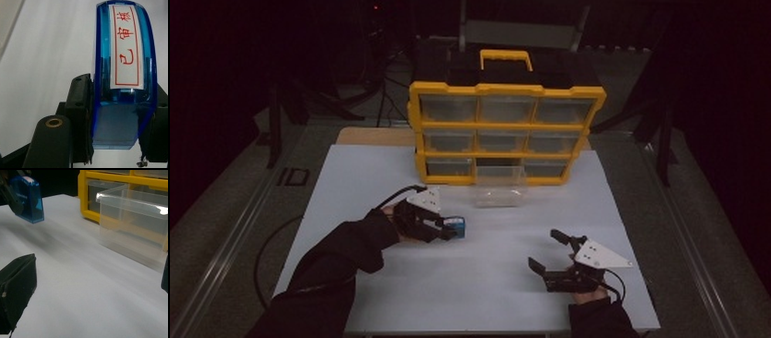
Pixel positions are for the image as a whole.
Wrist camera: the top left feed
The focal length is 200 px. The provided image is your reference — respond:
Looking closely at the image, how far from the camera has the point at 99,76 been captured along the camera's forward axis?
6.9 centimetres

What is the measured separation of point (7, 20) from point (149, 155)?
7.25 inches

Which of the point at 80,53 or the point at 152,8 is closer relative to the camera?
the point at 80,53

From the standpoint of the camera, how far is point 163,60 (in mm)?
218

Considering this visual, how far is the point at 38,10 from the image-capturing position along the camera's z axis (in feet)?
0.820

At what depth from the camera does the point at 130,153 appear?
0.172m

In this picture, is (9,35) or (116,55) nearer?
(116,55)

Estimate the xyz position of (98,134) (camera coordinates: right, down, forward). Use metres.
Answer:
(0.006, 0.021, 0.085)

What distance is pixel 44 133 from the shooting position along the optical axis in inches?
2.66

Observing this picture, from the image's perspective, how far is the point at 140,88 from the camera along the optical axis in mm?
68

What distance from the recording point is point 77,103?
8.2 cm

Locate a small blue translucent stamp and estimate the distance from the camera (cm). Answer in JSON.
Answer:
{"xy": [124, 75], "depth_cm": 6.8}

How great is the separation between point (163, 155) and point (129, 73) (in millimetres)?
39

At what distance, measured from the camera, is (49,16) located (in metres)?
0.246

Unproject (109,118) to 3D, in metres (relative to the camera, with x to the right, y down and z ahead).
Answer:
(0.010, 0.013, 0.075)

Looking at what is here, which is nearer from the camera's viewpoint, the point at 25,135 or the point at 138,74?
the point at 138,74

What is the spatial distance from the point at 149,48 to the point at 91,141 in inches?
1.81
